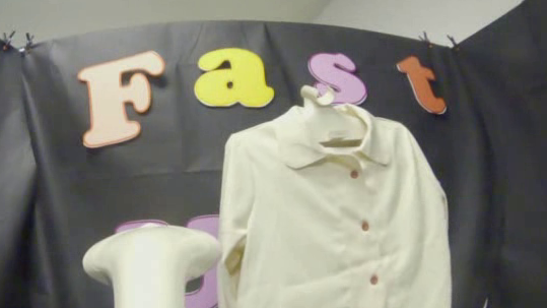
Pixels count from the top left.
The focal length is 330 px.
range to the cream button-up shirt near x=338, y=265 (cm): 49.0
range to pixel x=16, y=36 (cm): 85.1
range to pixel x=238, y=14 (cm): 244.2
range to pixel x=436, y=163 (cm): 109.1
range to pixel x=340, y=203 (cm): 54.0
